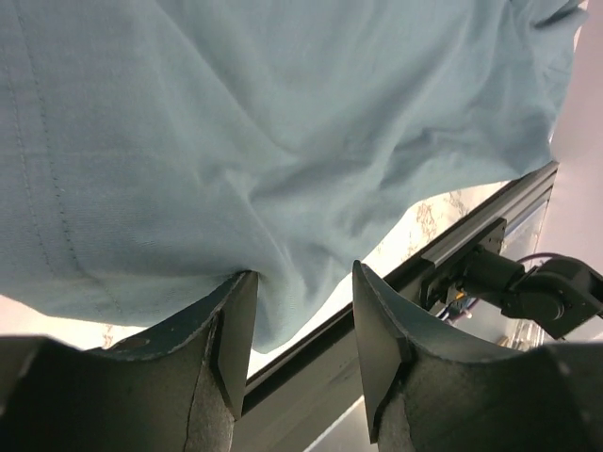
<question>How far back from the lens is the cloth @ <191, 141> in mm? Number only.</question>
<answer>172</answer>
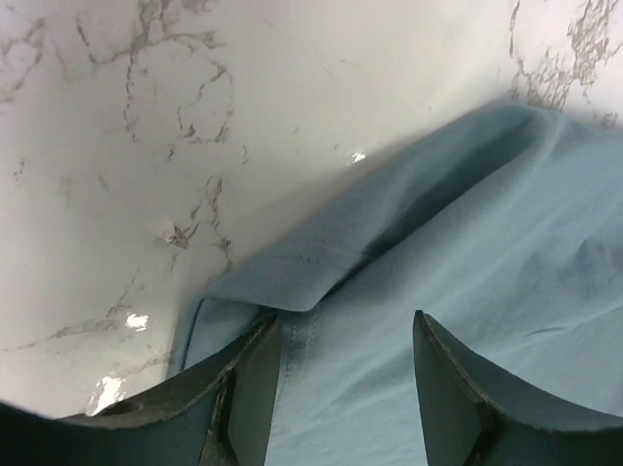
<question>How far back from the lens is the cloth @ <541, 230> in mm? Number only.</question>
<answer>215</answer>
